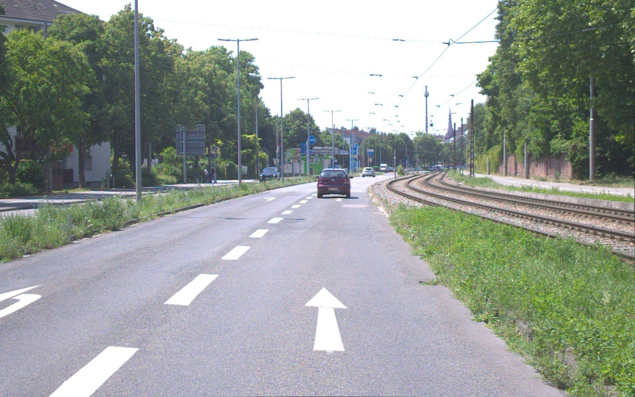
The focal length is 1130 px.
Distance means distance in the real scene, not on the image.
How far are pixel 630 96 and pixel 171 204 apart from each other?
33954mm

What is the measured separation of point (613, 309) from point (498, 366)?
1150 millimetres

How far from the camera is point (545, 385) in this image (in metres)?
8.24

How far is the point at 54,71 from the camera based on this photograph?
2423 inches

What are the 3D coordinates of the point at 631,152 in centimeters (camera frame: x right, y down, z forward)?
(1909, -253, 6840)

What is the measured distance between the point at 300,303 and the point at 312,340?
109 inches

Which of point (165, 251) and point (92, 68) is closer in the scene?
point (165, 251)

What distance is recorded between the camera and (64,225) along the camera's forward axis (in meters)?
23.7

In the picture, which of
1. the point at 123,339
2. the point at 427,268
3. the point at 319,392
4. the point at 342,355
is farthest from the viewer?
the point at 427,268

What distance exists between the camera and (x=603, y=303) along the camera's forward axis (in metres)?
9.78

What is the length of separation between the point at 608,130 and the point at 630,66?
1194 centimetres

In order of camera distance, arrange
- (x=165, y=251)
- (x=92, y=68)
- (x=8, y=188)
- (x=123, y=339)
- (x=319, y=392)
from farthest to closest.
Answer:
(x=92, y=68) → (x=8, y=188) → (x=165, y=251) → (x=123, y=339) → (x=319, y=392)

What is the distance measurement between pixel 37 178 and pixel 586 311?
198ft

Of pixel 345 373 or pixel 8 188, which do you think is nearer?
pixel 345 373

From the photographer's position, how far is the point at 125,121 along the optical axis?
261 ft

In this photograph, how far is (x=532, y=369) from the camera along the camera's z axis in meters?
8.90

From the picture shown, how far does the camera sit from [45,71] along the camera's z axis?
219ft

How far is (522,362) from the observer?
9.23m

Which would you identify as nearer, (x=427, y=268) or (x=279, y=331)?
(x=279, y=331)

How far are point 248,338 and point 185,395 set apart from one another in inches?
104

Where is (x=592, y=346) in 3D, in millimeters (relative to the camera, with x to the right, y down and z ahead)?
(1981, 1081, 8094)

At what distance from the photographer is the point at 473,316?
12161 mm

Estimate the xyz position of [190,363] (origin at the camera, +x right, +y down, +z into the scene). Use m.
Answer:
(-0.98, 1.33, 8.93)
